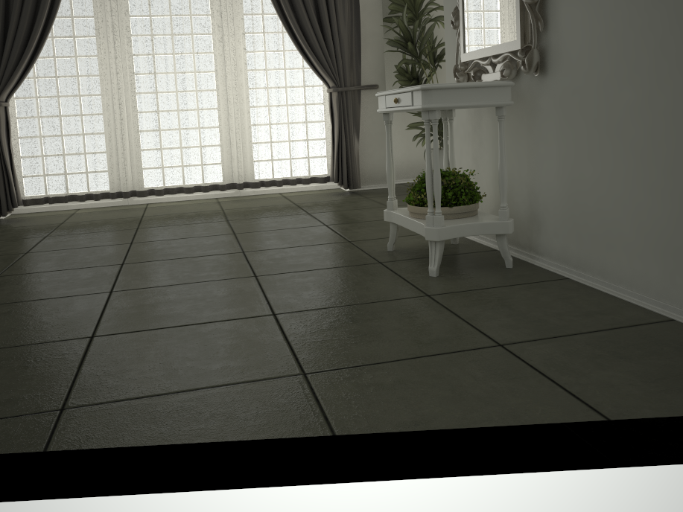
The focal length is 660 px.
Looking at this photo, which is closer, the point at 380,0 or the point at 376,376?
the point at 376,376

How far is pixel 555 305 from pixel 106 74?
4.41 meters

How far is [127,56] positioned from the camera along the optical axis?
537cm

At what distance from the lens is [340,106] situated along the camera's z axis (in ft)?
18.4

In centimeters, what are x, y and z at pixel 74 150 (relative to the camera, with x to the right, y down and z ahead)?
(-222, -88, 544)

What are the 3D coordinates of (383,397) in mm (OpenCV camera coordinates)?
(105, 344, 1661)

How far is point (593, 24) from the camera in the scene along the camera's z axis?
2318mm

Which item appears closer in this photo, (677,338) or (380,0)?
(677,338)

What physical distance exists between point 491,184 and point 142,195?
133 inches

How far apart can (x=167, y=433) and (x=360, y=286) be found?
1.28 metres

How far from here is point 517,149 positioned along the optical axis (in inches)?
117

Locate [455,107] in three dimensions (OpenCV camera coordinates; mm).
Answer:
(467, -606, 2643)

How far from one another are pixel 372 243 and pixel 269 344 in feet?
5.17

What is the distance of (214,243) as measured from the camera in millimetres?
3823

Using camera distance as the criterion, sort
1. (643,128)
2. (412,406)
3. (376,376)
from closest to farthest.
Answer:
(412,406) → (376,376) → (643,128)

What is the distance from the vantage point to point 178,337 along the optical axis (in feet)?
7.21

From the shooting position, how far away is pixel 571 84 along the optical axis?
98.5 inches

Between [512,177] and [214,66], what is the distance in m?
3.37

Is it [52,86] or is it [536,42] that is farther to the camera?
[52,86]

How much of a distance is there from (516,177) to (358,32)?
3.17 m

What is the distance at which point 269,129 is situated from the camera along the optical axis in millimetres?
5800

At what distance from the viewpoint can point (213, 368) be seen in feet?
6.27

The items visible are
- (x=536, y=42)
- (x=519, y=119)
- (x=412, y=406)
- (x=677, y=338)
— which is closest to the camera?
(x=412, y=406)
